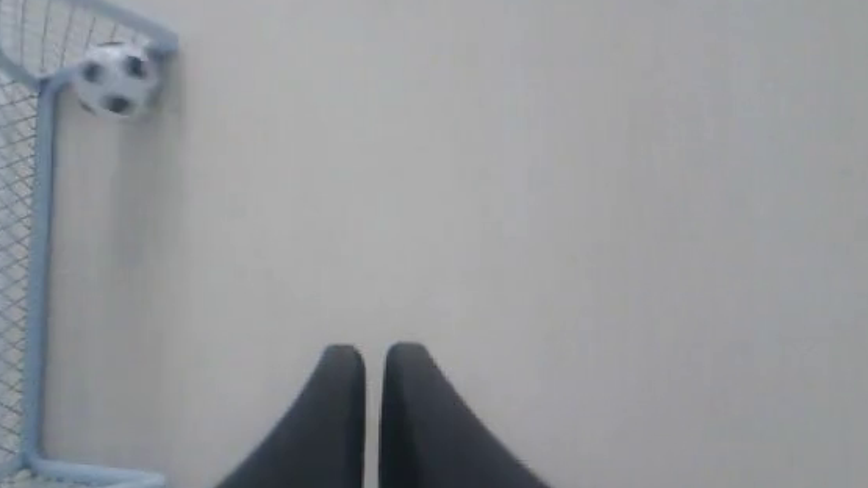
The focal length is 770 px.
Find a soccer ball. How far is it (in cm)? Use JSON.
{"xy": [116, 80], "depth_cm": 35.8}
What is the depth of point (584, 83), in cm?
25.6
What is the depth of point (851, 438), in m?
0.212
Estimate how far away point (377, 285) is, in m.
0.291
